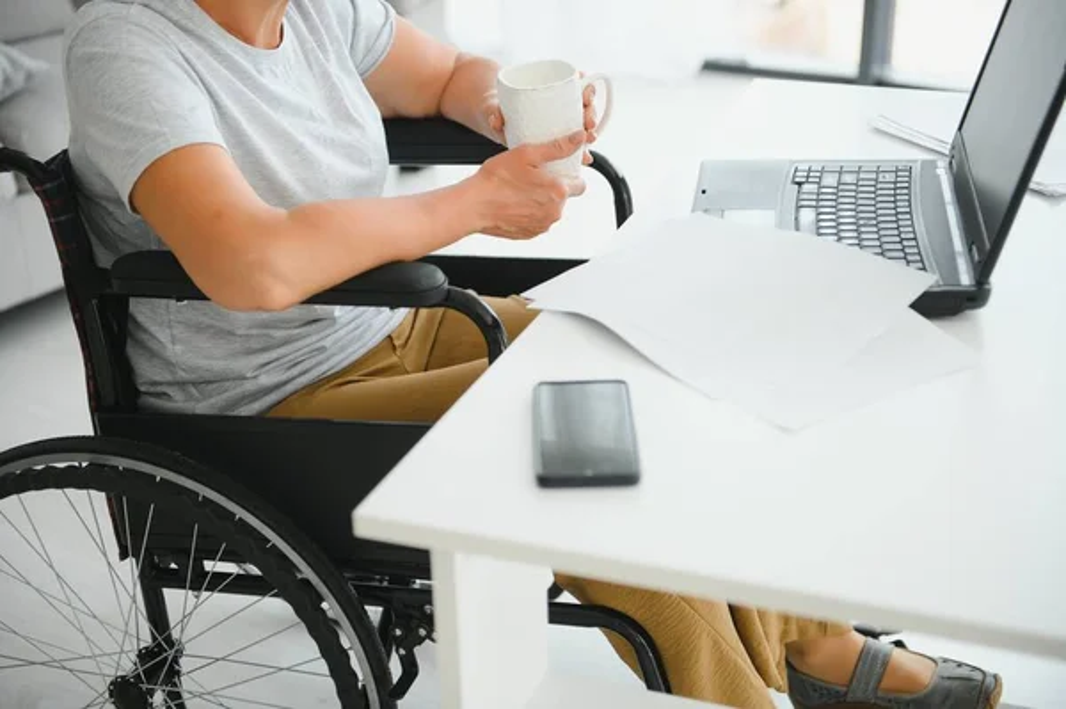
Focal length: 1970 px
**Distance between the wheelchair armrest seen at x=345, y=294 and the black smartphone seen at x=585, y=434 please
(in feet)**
My estimate is 1.3ft.

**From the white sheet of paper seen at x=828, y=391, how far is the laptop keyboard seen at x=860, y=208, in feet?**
Looks like 1.3ft.

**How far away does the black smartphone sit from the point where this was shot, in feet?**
Looks like 5.3ft.

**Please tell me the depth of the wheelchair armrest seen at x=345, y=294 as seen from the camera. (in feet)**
Close to 6.3ft.

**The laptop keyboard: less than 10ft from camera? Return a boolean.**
True

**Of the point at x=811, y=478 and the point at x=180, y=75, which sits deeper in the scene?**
The point at x=180, y=75 lies farther out.

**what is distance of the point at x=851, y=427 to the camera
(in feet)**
The point at x=851, y=427 sits about 5.5ft away.

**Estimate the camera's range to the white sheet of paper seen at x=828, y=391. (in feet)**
That's 5.6ft.

